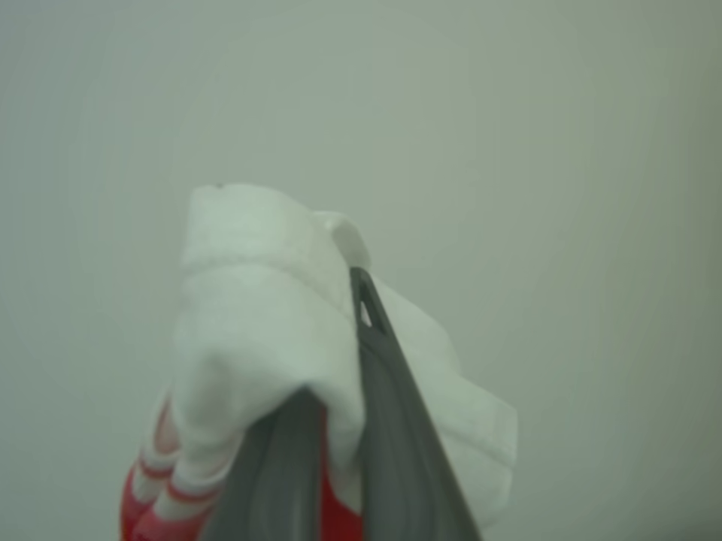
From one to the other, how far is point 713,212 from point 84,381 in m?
0.865

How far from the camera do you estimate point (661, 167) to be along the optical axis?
540 millimetres

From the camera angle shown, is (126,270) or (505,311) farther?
(505,311)

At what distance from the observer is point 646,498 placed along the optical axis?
0.606 m

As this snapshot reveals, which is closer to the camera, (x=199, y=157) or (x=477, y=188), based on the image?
(x=199, y=157)

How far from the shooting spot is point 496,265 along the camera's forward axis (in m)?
0.559

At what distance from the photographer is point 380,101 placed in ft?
1.688

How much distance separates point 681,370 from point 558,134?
371 mm

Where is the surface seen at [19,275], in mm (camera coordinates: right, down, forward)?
(-411, 4, 402)

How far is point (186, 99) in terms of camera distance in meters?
0.450

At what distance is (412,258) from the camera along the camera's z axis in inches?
20.83

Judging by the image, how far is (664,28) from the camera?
54.2 centimetres

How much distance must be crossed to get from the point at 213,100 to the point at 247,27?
0.332ft

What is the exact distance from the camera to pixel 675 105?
1.789ft

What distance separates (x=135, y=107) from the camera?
43.4 centimetres

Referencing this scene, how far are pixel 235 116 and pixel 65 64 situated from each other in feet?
0.665

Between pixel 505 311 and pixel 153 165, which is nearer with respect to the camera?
pixel 153 165

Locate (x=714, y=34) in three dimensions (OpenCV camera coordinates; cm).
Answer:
(48.8, -32.6, 54.6)

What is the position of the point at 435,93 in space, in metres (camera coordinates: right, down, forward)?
(0.100, -0.242, 0.534)

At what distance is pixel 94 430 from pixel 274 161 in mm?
418

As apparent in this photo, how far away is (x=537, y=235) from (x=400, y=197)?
0.665ft
